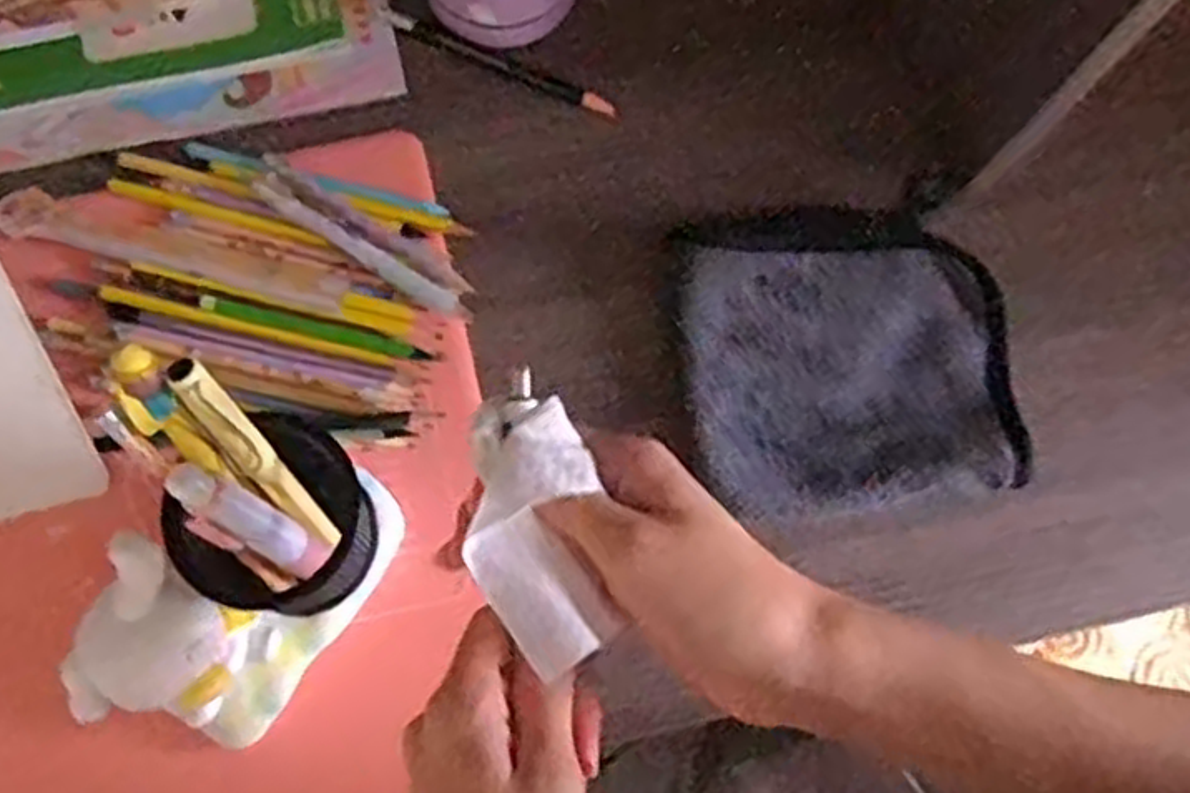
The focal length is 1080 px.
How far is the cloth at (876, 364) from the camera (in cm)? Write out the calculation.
Edges: (682, 369), (1011, 369)
Physical size parallel to the image plane ≈ 15.9 cm
Apparent size = 1011 - 682 = 329 px
Depth = focal length × physical size / apparent size = 1080 × 15.9 / 329 = 52.2 cm
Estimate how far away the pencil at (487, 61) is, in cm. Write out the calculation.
Edges: (385, 15), (618, 114)
Physical size parallel to the image plane ≈ 13.5 cm
Apparent size = √((618 - 385)² + (114 - 15)²) = 253 px
Depth = focal length × physical size / apparent size = 1080 × 13.5 / 253 = 57.6 cm
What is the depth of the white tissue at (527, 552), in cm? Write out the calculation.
Edges: (527, 402), (564, 675)
Physical size parallel to the image plane ≈ 8.1 cm
Apparent size = √((564 - 527)² + (675 - 402)²) = 275 px
Depth = focal length × physical size / apparent size = 1080 × 8.1 / 275 = 31.8 cm
